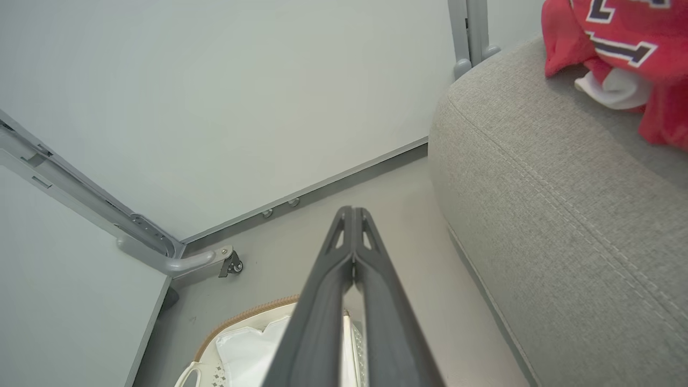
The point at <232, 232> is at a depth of 90.8 cm.
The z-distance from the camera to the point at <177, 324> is 71.9 cm.
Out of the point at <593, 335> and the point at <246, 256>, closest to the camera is the point at <593, 335>.
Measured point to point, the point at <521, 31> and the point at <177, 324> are 113.3 cm apart.
